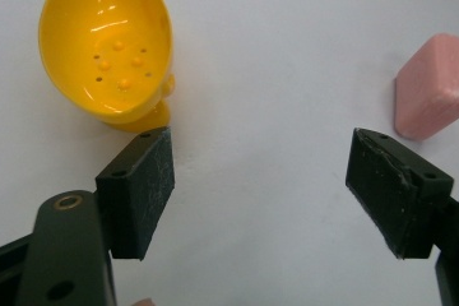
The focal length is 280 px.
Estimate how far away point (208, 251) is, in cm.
16.6
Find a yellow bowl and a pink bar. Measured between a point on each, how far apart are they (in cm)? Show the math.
Yellow bowl: at (105, 37), depth ≈ 19.7 cm
Pink bar: at (434, 80), depth ≈ 19.9 cm
Gap in the image plane ≈ 24.0 cm
Depth gap = 19.9 − 19.7 = 0.2 cm
Distance = √(gap in the image plane² + depth gap²) = √(24.0² + 0.2²) = 24.0 cm
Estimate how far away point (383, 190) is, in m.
0.087
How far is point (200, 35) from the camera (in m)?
0.249
